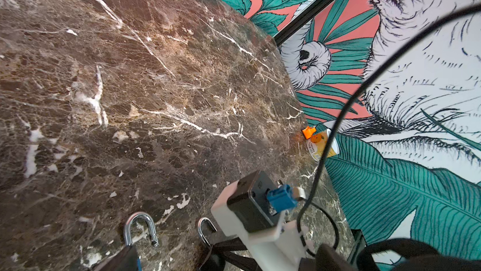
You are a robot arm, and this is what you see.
Sweeping upward from the bottom border of the picture, would the blue plug at 279,201 be reached before the white bracket at 268,247?
[A] yes [B] no
[B]

Scanning upward from the bottom edge of the image, which of the white bracket at 268,247 or the blue plug at 279,201 do you hit last?
[A] the white bracket [B] the blue plug
[B]

